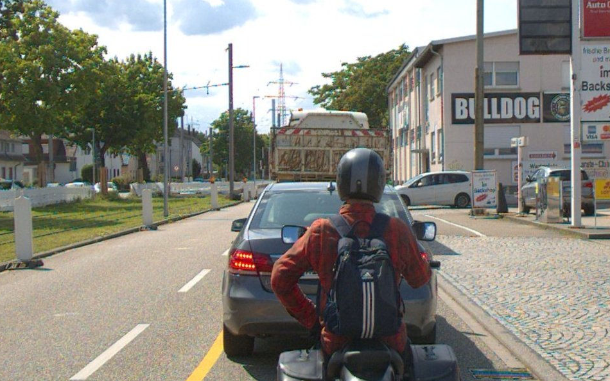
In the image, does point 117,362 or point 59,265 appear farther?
point 59,265

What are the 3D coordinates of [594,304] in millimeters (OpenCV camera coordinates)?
(3344, 1254, 11842)

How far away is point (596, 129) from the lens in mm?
25318

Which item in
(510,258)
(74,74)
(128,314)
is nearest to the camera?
(128,314)

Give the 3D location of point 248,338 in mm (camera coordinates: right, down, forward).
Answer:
(-464, 1172, 8645)

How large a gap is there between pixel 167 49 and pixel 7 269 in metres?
24.4

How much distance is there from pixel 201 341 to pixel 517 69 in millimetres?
41659

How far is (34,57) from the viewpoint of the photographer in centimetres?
5579

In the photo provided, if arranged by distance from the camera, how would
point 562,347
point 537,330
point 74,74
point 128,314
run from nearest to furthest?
point 562,347 → point 537,330 → point 128,314 → point 74,74

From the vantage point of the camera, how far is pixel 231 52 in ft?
230

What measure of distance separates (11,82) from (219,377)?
49.3 meters

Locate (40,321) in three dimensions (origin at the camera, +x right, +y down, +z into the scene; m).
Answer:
(-2.90, 1.37, 11.52)

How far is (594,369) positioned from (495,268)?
8504 millimetres

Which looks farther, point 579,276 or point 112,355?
point 579,276

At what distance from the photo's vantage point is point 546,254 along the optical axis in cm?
1838

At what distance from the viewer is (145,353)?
9206mm

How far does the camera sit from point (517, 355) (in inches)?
360

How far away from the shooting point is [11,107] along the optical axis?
5444cm

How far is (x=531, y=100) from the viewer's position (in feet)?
162

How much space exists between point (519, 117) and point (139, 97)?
33455 mm

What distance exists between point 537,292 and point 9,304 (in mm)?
6768

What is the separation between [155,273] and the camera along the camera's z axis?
16.7 meters

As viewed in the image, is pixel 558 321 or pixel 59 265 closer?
pixel 558 321
